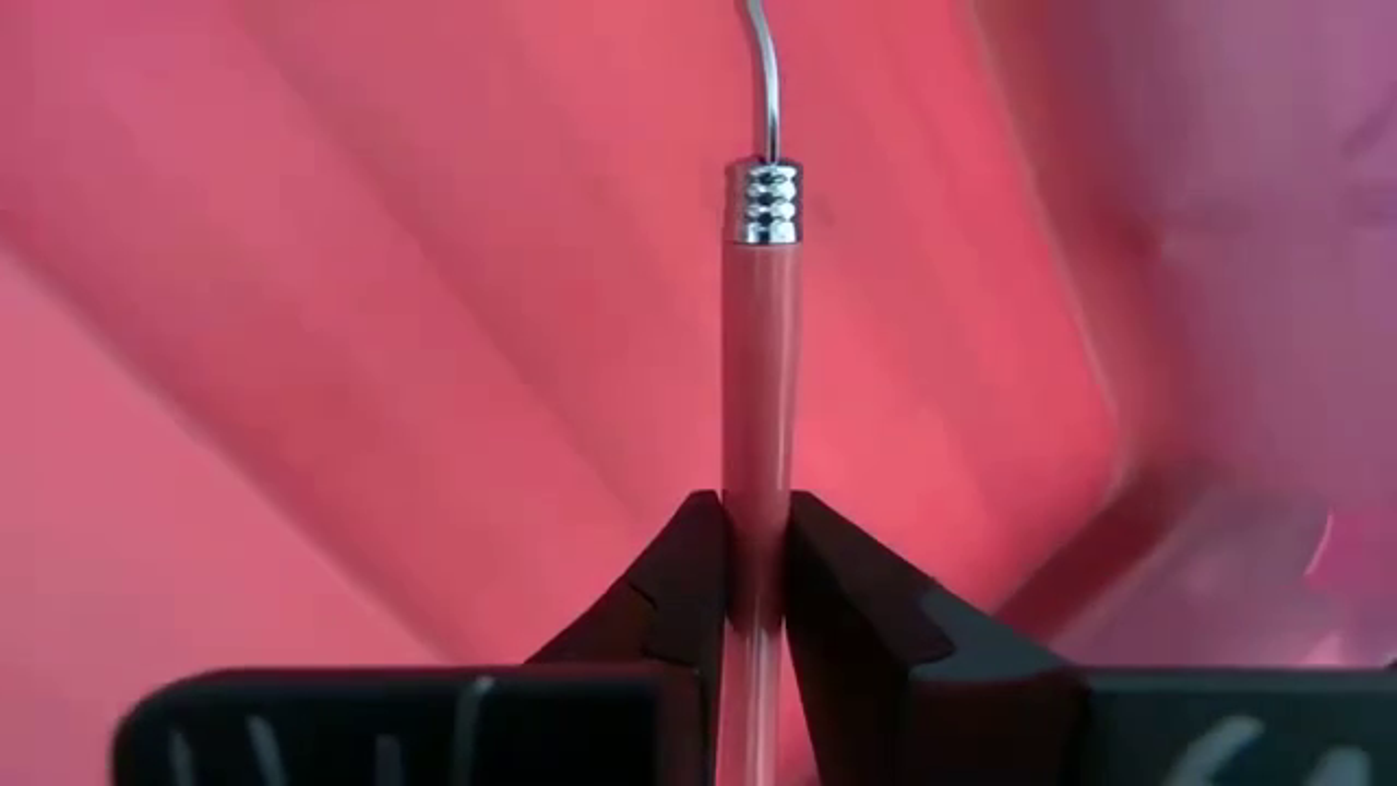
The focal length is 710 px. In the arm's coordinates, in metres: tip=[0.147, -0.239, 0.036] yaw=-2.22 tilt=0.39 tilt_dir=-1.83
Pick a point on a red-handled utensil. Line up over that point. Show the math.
Red-handled utensil: pixel (760, 374)
Where the gripper would land: (673, 446)
Error right in the picture ≈ -0.007 m (measured in the arm's xy plane; from this camera angle, the point appears right of the landing spot)
Error up in the picture ≈ 0.025 m
Picture right, in the arm's axes = (cos(yaw), sin(yaw)) = (cos(-2.22), sin(-2.22)) = (-0.605, -0.797)
Picture up, in the arm's axes = (-sin(yaw), cos(yaw)) = (0.797, -0.605)
Move = error right × picture right + error up × picture up = -0.007 × (-0.605, -0.797) + 0.025 × (0.797, -0.605) = (0.024, -0.010) m
New position = tip + move = (0.147, -0.239) + (0.024, -0.010) = (0.171, -0.249) m
Distance to move = √(0.024² + (-0.010)²) = 0.026 m
Lined up to begin with (within 0.02 m)? 0.026 ≥ 0.02, so no
